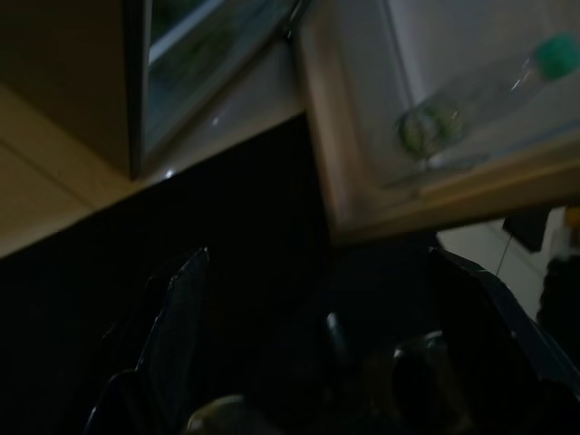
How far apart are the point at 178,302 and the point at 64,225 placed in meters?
0.604

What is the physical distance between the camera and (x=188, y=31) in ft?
1.519

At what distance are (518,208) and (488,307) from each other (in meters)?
0.377

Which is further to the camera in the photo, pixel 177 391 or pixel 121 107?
pixel 121 107

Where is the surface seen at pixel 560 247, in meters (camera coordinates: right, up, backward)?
(0.754, -0.079, -1.016)

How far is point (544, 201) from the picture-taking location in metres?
0.367

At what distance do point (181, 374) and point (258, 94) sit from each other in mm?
781

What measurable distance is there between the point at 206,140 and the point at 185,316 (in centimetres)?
67.5

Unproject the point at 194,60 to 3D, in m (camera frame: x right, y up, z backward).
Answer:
(-0.150, 0.242, -0.543)

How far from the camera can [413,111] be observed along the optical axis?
40.6 cm

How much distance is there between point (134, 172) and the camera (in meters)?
0.615

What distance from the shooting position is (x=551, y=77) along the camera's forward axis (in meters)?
0.284

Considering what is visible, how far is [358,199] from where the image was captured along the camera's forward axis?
66.0 cm

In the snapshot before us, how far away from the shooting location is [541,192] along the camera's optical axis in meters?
0.365

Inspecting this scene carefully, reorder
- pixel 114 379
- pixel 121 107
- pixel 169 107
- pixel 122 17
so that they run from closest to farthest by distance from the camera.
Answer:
pixel 114 379, pixel 122 17, pixel 121 107, pixel 169 107

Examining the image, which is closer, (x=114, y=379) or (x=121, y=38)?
(x=114, y=379)

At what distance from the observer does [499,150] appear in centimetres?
38.2

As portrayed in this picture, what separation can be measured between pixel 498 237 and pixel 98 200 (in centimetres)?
97.3

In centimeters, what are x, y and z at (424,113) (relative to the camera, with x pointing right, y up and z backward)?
(14.3, 11.6, -39.3)

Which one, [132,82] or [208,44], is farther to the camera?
[208,44]

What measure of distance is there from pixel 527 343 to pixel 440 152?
368 mm

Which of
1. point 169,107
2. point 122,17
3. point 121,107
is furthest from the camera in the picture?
point 169,107

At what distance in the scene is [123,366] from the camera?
0.209 ft
